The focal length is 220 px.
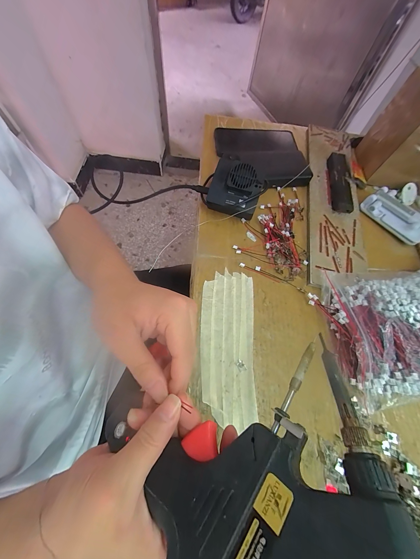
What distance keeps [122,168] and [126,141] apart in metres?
0.164

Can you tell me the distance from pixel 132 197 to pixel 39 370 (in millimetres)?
1249

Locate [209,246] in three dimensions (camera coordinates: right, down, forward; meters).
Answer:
(0.000, -0.052, 0.337)

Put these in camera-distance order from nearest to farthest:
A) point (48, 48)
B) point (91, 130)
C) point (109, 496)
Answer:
point (109, 496), point (48, 48), point (91, 130)

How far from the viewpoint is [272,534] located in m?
0.099

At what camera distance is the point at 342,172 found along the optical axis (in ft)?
1.313

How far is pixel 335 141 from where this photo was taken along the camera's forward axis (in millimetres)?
466

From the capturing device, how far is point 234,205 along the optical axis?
12.92 inches

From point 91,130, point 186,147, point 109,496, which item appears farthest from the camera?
point 186,147

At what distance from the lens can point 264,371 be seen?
0.264 m

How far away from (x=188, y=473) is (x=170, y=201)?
1402 mm

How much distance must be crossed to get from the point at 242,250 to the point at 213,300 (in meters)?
0.093

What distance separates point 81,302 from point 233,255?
9.29 inches

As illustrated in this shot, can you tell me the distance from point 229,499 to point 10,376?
229mm

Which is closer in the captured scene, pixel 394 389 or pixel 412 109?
pixel 394 389

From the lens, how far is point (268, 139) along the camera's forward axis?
45.8cm

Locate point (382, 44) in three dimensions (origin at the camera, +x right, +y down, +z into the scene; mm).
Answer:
(969, -1320, 1215)

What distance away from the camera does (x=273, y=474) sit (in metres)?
0.112

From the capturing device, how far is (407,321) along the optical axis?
262 mm

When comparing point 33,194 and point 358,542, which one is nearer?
point 358,542

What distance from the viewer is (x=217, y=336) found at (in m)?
0.277

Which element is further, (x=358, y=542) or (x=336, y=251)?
(x=336, y=251)

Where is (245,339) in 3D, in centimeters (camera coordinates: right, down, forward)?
(4.6, 7.7, 27.8)
